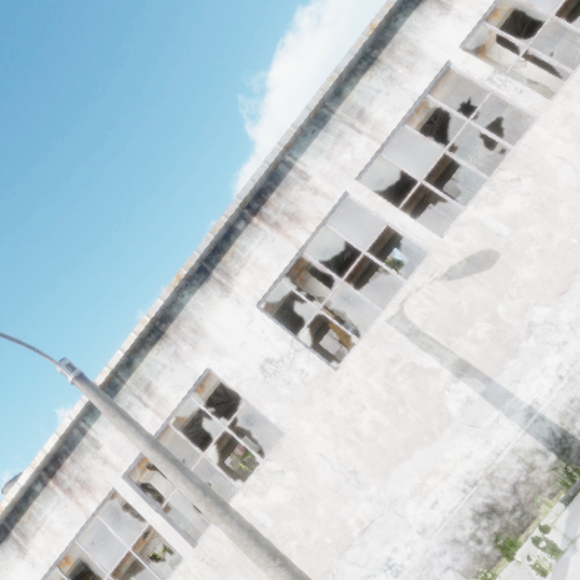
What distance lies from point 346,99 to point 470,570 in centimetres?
1171

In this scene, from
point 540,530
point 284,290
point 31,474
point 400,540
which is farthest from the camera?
point 284,290

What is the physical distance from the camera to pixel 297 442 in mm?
11418

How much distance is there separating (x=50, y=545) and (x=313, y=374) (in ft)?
27.7

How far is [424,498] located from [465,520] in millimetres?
984

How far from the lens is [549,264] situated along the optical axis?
1132 centimetres

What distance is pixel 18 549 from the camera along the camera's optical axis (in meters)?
11.9

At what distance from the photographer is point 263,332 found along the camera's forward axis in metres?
12.0

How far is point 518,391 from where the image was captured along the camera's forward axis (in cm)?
1093

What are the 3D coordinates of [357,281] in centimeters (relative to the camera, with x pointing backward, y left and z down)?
(-3030, -420, -46)

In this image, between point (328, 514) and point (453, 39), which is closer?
point (328, 514)

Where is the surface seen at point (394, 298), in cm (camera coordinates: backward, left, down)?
(-1183, -254, 26)

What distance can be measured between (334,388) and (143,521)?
972 inches

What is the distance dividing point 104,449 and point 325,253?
11.5m

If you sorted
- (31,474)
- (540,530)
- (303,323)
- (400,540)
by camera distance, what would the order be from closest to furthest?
(540,530) → (400,540) → (31,474) → (303,323)

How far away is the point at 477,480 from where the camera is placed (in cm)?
1073

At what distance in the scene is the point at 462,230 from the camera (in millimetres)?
11721

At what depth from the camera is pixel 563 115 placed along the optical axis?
11843mm

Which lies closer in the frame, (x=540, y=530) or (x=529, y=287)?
(x=540, y=530)

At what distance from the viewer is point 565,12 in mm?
28143

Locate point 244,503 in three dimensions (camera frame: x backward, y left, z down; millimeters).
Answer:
(-11333, 1159, 5340)

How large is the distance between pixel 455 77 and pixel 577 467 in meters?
11.6

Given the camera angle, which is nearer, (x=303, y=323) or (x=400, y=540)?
(x=400, y=540)
